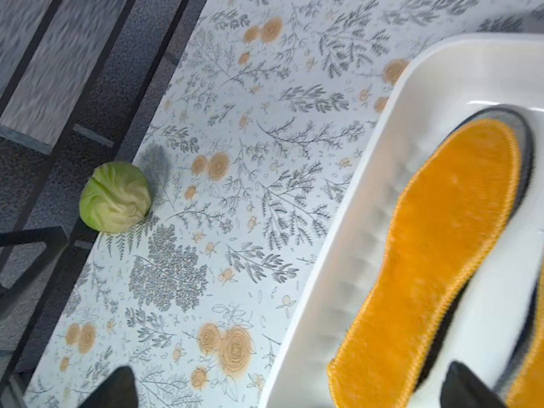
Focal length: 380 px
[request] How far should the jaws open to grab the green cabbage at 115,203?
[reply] Somewhere near 87 millimetres.
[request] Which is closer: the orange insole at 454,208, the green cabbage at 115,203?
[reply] The orange insole is in front.
